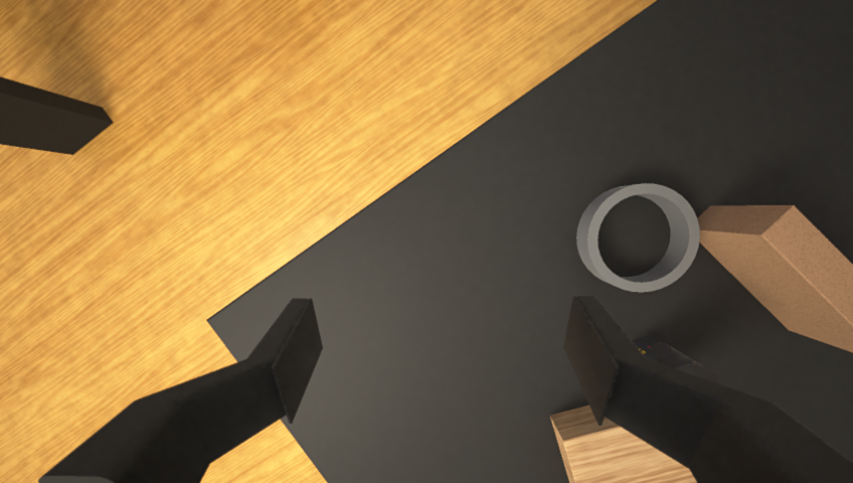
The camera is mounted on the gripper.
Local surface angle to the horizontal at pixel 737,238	90 degrees
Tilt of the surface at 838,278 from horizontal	0 degrees
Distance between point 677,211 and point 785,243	70 millimetres
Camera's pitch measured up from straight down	6 degrees
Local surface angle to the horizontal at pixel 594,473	0 degrees
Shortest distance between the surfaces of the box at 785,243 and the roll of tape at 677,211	5 millimetres
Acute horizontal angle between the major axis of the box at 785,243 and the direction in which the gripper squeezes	45 degrees
